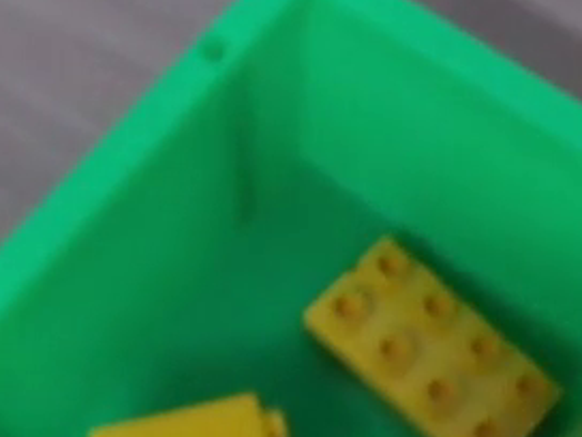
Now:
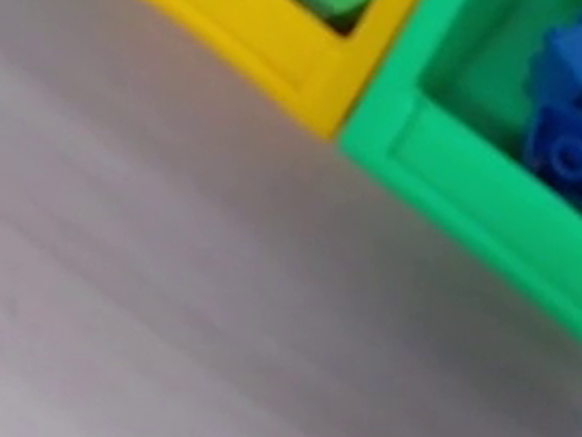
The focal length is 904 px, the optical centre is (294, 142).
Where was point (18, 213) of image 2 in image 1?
out of view
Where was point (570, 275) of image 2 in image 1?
out of view
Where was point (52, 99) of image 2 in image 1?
out of view
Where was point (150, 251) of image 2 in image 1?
out of view
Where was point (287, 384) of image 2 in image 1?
out of view
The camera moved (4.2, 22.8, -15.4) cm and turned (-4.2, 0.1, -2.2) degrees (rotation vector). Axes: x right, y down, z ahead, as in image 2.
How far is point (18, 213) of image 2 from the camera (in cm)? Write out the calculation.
In image 1: out of view, so can't triangulate
Depth by eye: about 28.7 cm
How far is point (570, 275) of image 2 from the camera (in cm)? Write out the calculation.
In image 1: out of view, so can't triangulate
Depth by eye: about 24.3 cm
